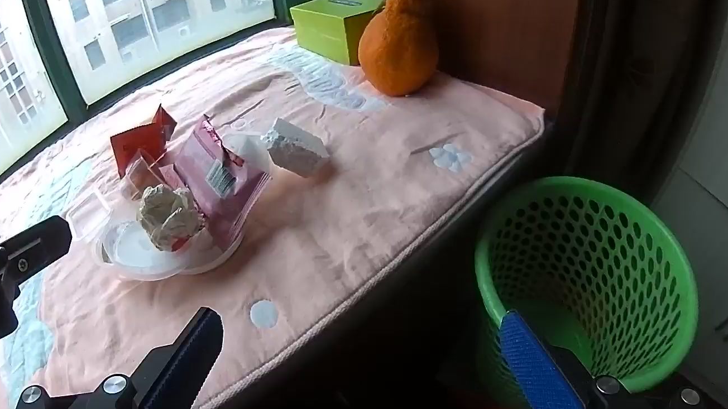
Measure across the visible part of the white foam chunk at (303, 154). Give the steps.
Physical size ≈ 6.8 cm
Opposite edges: (265, 134), (326, 166)
Size in the image = √((326 - 265)² + (166 - 134)²) = 69 px
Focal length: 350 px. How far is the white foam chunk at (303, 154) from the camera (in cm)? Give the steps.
Distance from the camera = focal length × physical size / size in the image = 350 × 6.8 / 69 = 34.5 cm
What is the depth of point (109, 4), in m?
0.51
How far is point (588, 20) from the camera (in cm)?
28.0
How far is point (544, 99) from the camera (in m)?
0.38
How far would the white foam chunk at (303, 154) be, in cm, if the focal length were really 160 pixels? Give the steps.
Distance from the camera = focal length × physical size / size in the image = 160 × 6.8 / 69 = 15.8 cm
